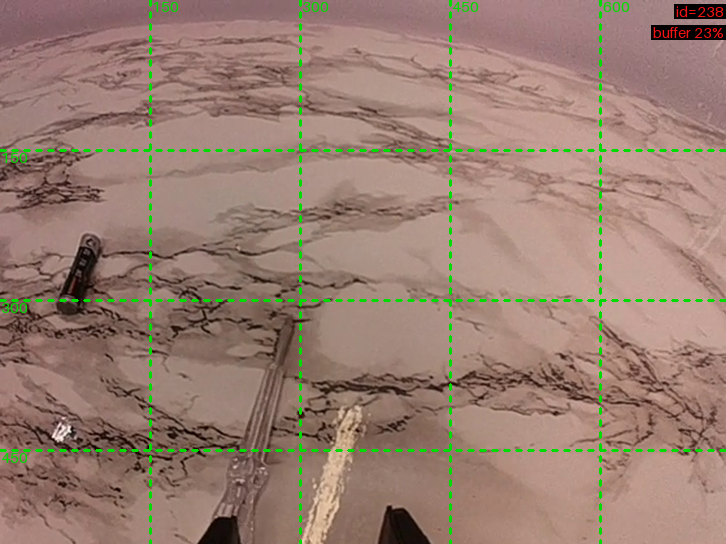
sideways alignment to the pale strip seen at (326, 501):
0.006 m right.
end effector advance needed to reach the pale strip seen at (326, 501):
0.029 m.
